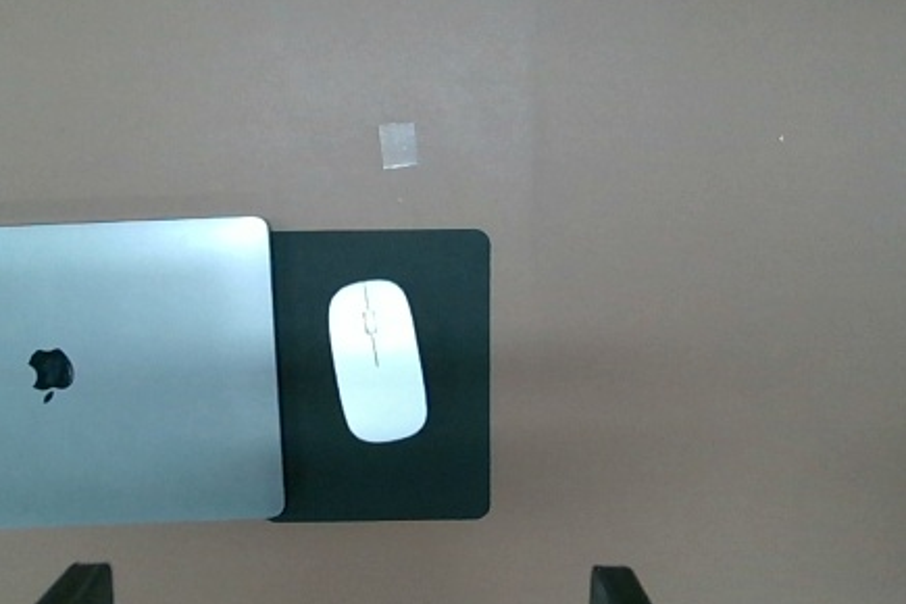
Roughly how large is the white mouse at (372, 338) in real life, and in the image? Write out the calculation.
Real size ≈ 11.2 cm
Endpoints: (362, 281), (392, 440)
Apparent size = sqrt((392 - 362)^2 + (440 - 281)^2) = 162 px
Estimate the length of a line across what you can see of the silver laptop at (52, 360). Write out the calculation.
Real size ≈ 20.9 cm
Endpoints: (47, 225), (59, 524)
Apparent size = sqrt((59 - 47)^2 + (524 - 225)^2) = 299 px
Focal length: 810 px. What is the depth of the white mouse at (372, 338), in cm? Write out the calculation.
Depth = focal length * real size / apparent size = 810 * 11.2 / 162 = 56.0 cm
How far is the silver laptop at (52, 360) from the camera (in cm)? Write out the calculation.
Depth = focal length * real size / apparent size = 810 * 20.9 / 299 = 56.6 cm
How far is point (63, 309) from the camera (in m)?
0.55
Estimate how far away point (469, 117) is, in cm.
55.1
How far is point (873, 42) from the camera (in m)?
0.55
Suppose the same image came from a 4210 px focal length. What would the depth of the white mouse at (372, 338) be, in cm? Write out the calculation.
Depth = focal length * real size / apparent size = 4210 * 11.2 / 162 = 291.1 cm
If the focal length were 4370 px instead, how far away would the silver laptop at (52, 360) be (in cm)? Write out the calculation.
Depth = focal length * real size / apparent size = 4370 * 20.9 / 299 = 305.5 cm
